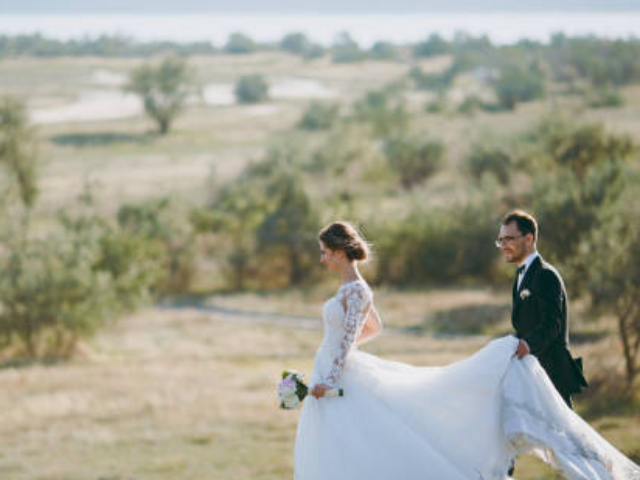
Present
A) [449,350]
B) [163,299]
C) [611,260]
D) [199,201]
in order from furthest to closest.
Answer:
[199,201] > [163,299] > [449,350] > [611,260]

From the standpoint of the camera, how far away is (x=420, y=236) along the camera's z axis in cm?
4484

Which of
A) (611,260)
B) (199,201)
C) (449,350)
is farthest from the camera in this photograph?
(199,201)

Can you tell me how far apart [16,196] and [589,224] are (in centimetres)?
3181

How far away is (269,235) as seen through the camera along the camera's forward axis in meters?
46.5

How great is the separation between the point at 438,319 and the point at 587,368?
38.8ft

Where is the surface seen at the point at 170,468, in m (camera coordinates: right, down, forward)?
(-3.02, 4.60, 16.17)

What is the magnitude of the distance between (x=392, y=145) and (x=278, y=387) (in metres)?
61.9

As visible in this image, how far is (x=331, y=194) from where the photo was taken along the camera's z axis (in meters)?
51.9

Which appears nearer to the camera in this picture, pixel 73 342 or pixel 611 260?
pixel 611 260

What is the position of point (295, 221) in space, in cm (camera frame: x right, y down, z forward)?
(-140, -107, 4672)

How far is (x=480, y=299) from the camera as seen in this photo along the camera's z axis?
124 ft

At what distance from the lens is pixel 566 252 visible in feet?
119

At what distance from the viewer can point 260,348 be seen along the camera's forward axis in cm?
3048

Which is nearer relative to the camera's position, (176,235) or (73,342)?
(73,342)

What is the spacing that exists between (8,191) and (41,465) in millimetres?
33524

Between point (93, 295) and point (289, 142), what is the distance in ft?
98.7

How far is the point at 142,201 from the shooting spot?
47.1 m

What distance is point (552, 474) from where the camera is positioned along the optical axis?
50.6ft

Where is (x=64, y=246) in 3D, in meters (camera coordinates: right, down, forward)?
(-9.50, 0.23, 29.67)

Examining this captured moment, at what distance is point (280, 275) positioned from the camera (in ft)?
154

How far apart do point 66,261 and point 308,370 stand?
10.2 meters
